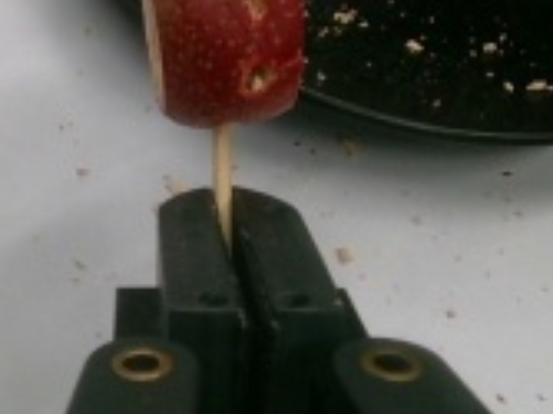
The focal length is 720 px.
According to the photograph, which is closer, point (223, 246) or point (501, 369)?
point (223, 246)

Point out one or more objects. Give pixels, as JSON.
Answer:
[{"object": "skewer", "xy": [223, 167]}]

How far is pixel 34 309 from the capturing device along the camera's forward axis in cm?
14.3

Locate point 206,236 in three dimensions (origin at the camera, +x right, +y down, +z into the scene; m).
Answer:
(-0.009, 0.004, 0.092)

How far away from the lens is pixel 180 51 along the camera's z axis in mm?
82

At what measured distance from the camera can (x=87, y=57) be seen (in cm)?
19.2

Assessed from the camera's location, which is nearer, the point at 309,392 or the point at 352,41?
the point at 309,392

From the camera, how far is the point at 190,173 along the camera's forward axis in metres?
0.18

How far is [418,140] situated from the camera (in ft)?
0.68

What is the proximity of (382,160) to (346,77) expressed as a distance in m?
0.03

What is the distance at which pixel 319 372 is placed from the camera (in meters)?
0.08

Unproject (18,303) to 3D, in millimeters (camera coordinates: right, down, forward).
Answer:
(-54, 20, 142)

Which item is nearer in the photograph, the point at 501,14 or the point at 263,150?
the point at 263,150

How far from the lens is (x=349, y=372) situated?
7.1 centimetres

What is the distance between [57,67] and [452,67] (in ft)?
0.36

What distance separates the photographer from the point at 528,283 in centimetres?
18.7

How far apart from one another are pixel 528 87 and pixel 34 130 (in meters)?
0.13
